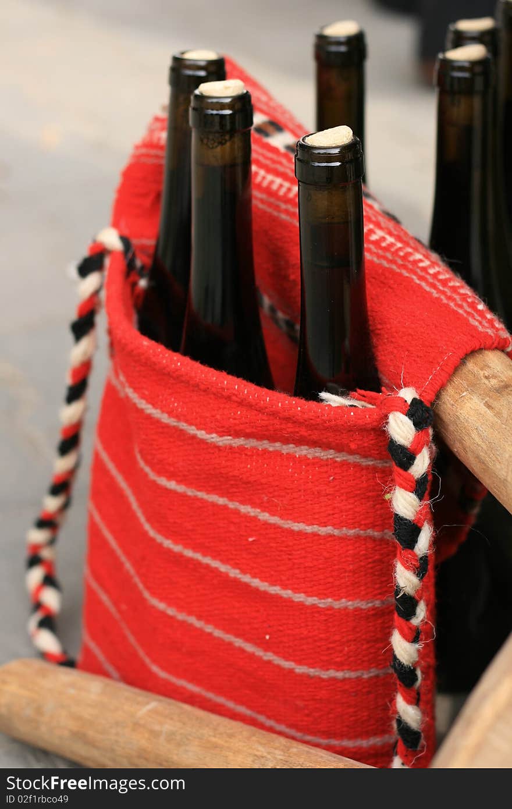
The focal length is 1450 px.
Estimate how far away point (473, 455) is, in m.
0.599
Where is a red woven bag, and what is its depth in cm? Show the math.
Location: (262, 490)
Edges: (238, 68), (281, 733)
Span in pixels = sqrt((281 - 238)^2 + (733 - 68)^2) = 666 px
Real span ≈ 31.5 cm
Depth = focal length * real span / span in pixels = 1450 * 31.5 / 666 = 68.6 cm
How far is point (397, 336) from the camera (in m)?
0.652
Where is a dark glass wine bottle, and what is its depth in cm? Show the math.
Location: (223, 237)
Edges: (217, 82), (230, 373)
Span in pixels = sqrt((230 - 217)^2 + (373 - 82)^2) = 291 px
Real span ≈ 13.7 cm
Depth = focal length * real span / span in pixels = 1450 * 13.7 / 291 = 68.3 cm
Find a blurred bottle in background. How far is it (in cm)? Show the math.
Location: (340, 78)
Edges: (340, 21), (363, 152)
Span in pixels = sqrt((363 - 340)^2 + (152 - 21)^2) = 133 px
Real span ≈ 7.3 cm
Depth = focal length * real span / span in pixels = 1450 * 7.3 / 133 = 79.6 cm
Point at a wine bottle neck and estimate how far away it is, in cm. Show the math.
Location: (333, 292)
Edges: (331, 187), (336, 391)
Span in pixels = sqrt((336 - 331)^2 + (391 - 187)^2) = 204 px
Real span ≈ 9.0 cm
Depth = focal length * real span / span in pixels = 1450 * 9.0 / 204 = 64.0 cm
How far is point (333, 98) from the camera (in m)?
0.804
